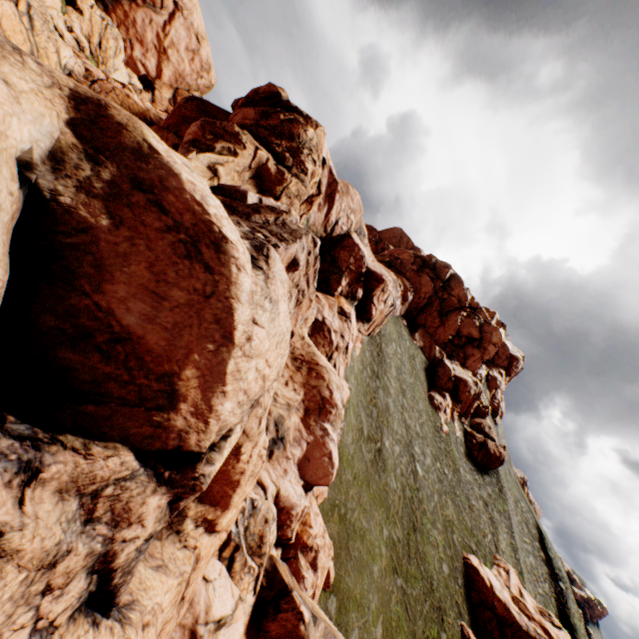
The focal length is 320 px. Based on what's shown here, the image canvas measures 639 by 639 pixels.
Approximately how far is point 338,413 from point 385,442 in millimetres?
15075

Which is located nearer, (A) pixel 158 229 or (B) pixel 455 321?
(A) pixel 158 229

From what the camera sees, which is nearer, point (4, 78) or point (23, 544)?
point (23, 544)

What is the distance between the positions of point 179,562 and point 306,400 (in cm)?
1050

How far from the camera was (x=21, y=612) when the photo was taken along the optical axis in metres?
2.70

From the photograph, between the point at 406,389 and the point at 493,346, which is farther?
the point at 493,346

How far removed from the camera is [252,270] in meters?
4.79

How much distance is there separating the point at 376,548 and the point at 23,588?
26174 mm

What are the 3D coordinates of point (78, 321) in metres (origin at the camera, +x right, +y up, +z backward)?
(-2.72, -0.03, -3.61)

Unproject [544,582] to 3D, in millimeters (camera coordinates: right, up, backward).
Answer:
(38273, -44723, -54312)

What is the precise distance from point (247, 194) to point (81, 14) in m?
51.0

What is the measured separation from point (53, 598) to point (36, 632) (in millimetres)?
258

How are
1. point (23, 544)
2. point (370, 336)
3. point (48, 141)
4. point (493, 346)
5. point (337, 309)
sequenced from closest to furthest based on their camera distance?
point (23, 544)
point (48, 141)
point (337, 309)
point (370, 336)
point (493, 346)

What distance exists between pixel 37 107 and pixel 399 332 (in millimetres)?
42677

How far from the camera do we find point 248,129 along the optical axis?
48.7 feet

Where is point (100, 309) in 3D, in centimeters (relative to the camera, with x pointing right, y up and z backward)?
(-252, 12, -367)

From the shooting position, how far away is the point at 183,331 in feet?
12.8

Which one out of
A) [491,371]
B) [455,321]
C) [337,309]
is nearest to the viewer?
[337,309]

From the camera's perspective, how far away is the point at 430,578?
27.4 metres

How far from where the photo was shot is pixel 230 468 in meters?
6.30

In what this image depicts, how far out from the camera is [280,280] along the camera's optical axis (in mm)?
5367

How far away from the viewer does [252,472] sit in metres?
7.58

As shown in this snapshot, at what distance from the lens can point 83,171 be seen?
3590 millimetres
